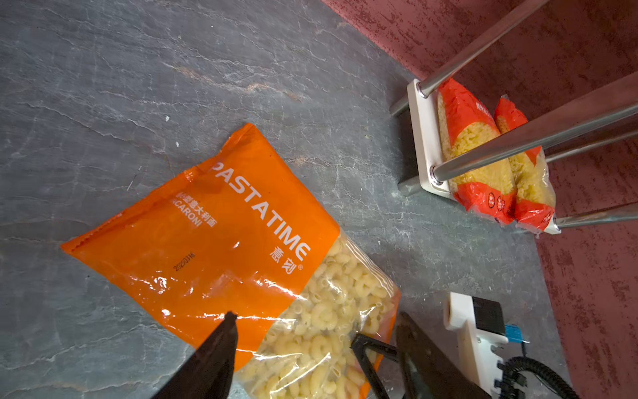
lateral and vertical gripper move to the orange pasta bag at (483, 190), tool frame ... 24.7 cm right and 4.9 cm down.
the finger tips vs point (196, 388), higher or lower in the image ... Higher.
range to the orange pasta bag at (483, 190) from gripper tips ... 34.2 cm.
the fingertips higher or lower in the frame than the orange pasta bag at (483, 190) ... Lower.
